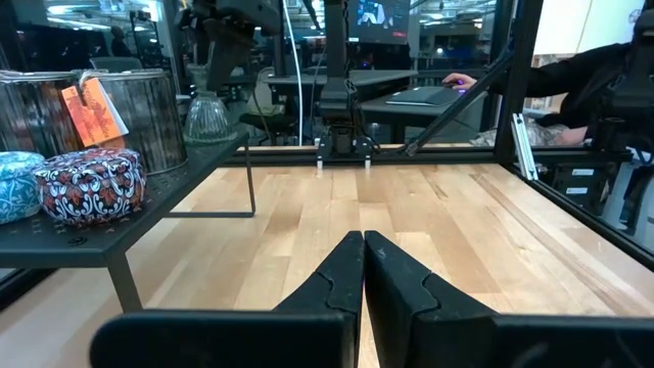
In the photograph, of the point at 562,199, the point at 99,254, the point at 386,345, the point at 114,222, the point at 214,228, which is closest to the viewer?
the point at 386,345

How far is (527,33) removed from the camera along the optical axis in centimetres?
64.5

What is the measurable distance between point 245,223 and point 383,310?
0.465m

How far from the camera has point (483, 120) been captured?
0.832 metres

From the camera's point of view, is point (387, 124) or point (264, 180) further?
point (387, 124)

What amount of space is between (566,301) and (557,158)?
0.443 m

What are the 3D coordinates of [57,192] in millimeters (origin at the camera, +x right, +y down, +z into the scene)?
(-178, 4, 214)

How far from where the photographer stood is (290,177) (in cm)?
70.5

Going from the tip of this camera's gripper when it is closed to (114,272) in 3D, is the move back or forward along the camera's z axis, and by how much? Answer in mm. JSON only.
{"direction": "forward", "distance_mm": 93}

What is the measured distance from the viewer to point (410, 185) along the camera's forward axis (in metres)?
0.649

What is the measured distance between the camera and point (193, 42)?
1.413ft

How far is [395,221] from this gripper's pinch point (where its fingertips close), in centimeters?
41.7

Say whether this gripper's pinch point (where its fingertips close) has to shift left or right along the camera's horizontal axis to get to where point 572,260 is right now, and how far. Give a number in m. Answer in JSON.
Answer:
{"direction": "right", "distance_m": 0.296}

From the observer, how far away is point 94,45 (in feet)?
6.615

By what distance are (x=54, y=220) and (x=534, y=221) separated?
584 mm

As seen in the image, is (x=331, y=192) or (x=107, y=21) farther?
(x=107, y=21)

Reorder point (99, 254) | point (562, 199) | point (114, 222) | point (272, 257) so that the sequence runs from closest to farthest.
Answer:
point (99, 254)
point (114, 222)
point (272, 257)
point (562, 199)

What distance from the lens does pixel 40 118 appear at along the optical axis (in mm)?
263

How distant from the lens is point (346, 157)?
0.760 metres

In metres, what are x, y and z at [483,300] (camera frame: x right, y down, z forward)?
(0.164, 0.120, 0.350)

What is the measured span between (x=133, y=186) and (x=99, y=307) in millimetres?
204

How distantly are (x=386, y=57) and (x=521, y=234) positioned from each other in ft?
5.269

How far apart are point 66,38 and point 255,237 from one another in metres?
2.130

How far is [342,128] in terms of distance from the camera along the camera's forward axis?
741 mm

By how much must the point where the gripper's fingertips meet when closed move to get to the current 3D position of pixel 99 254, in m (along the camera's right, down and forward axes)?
(-0.147, 0.021, 0.085)

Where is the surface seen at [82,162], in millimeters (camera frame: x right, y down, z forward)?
(-174, -18, 230)

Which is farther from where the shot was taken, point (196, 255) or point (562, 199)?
point (562, 199)
